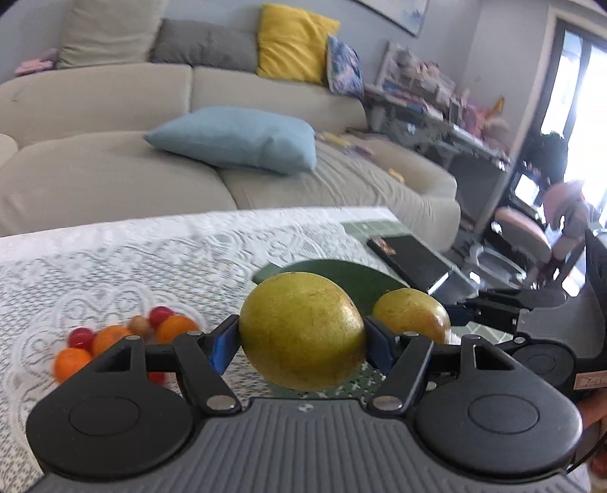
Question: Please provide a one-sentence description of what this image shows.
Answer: In a living room with a beige sofa and cushions, a black gripper holds a round yellow-green fruit above a lace-covered table bearing a green bowl and several smaller fruits.

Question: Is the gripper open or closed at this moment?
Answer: Closed around an object

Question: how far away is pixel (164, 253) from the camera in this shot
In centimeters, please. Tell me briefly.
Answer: Roughly 36.9 centimeters from the viewpoint.

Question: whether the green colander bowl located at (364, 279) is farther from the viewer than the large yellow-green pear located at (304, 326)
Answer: yes

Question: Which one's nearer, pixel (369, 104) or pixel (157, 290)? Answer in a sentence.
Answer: Pixel (157, 290) is nearer the lens.

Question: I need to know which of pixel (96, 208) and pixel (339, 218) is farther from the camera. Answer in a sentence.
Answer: Pixel (339, 218) lies farther out.

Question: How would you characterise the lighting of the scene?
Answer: Daylight, brightest at the right-hand window

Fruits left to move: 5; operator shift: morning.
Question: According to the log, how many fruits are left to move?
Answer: 5 fruits

